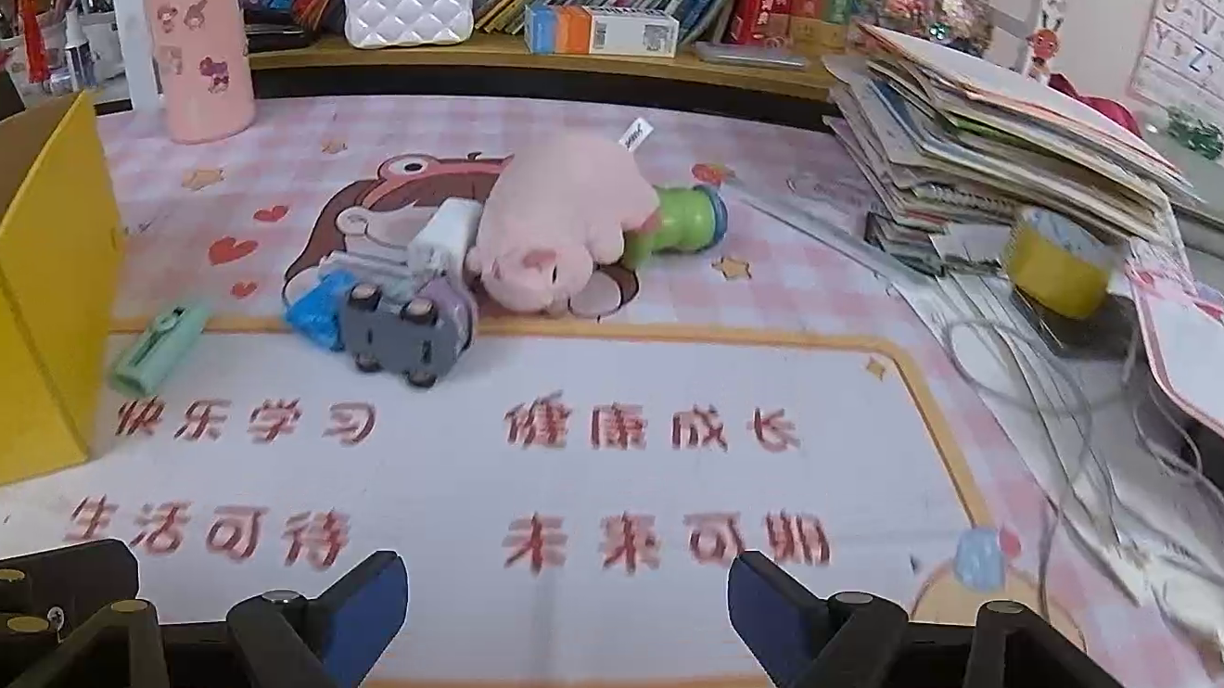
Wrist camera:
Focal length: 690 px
[request] Which one is farther, camera-wise: the white quilted purse or the pink plush pig?
[reply] The white quilted purse
[request] Tell me the width of the pink plush pig in the real world.
[reply] Roughly 73mm
[request] please estimate depth for the pink stickered canister
[reply] Roughly 464mm
